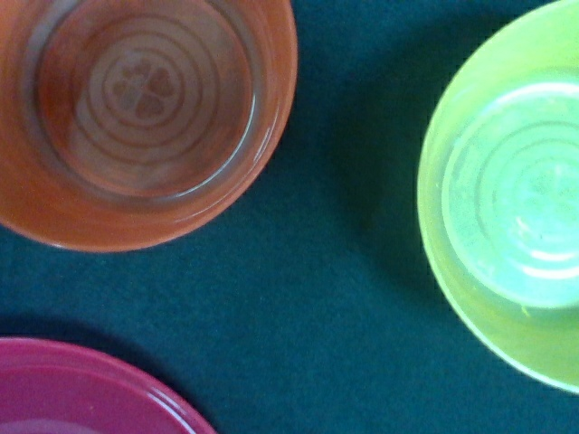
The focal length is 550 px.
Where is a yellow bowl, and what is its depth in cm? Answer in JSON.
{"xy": [507, 198], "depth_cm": 21.2}
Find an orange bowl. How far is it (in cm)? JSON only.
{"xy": [144, 108], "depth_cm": 21.4}
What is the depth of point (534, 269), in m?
0.211
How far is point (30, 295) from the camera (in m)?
0.217
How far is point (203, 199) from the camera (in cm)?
20.7
